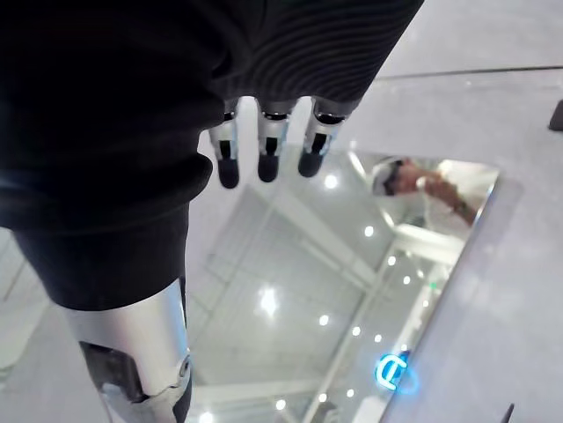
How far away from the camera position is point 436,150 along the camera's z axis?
0.54 m

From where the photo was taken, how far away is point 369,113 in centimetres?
70.8

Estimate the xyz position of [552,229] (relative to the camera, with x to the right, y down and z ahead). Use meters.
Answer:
(0.405, 0.014, 0.380)

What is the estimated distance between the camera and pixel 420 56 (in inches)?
25.48

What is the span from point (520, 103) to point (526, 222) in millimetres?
227

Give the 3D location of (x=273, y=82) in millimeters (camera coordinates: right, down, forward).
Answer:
(0, -35, 67)

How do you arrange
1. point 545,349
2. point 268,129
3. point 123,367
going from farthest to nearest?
point 545,349 > point 268,129 > point 123,367

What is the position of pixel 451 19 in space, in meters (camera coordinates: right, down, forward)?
(0.423, -0.478, 0.625)

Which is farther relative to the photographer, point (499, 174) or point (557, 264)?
point (499, 174)

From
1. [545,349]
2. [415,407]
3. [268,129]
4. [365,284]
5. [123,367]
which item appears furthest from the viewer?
[365,284]

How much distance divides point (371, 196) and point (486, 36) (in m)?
0.41

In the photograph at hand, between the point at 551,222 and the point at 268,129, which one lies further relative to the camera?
the point at 551,222

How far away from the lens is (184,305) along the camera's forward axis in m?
0.11

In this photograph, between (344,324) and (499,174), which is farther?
(344,324)

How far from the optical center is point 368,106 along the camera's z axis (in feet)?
2.37

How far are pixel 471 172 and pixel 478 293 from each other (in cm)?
21.6

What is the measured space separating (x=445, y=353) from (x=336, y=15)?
0.50 m

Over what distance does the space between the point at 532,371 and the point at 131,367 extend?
49.9 cm

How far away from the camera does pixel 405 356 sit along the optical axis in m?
0.45

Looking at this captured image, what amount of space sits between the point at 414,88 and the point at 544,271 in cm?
47.3

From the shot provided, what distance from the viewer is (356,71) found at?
0.07 meters

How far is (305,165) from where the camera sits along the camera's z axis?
212 millimetres

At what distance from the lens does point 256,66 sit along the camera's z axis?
0.256 ft
